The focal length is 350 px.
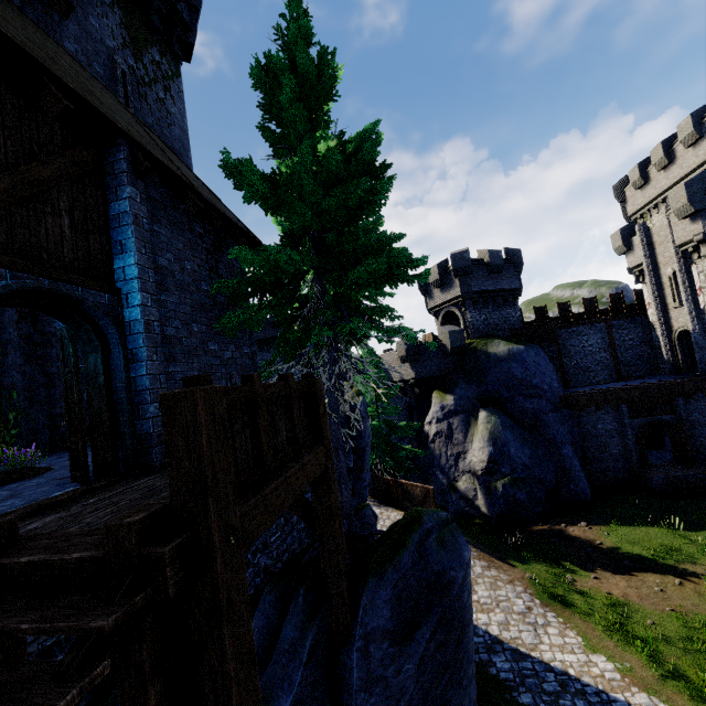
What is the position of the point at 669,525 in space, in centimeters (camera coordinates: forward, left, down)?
(1631, -1460, 798)

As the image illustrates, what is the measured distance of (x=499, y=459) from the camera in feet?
67.4

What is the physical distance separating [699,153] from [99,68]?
35.3 metres

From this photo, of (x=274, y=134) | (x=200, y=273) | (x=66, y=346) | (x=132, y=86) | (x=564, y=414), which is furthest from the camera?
(x=564, y=414)

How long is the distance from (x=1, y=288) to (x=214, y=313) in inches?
196

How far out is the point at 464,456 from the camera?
872 inches

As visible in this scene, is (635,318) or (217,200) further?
(635,318)

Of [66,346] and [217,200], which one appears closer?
[66,346]

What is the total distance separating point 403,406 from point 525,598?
18.3m

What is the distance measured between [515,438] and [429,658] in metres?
17.6

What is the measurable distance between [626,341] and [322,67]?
30.8 metres

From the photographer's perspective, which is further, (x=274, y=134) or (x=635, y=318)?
(x=635, y=318)

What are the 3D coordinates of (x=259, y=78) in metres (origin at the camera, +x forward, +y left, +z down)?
(8.20, 2.17, -6.37)

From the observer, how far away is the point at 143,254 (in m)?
6.35

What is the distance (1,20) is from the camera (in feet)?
16.3

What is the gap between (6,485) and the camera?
22.0 ft

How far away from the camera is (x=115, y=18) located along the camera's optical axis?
11742 mm

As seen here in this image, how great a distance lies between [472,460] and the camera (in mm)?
21609

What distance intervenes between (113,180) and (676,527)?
870 inches

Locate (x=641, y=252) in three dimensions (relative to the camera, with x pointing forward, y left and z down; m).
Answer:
(26.02, -21.26, -7.44)

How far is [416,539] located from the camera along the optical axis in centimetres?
607

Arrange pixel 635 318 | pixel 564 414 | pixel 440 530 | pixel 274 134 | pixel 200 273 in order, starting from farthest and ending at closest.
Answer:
pixel 635 318 → pixel 564 414 → pixel 274 134 → pixel 200 273 → pixel 440 530

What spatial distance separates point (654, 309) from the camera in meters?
25.6
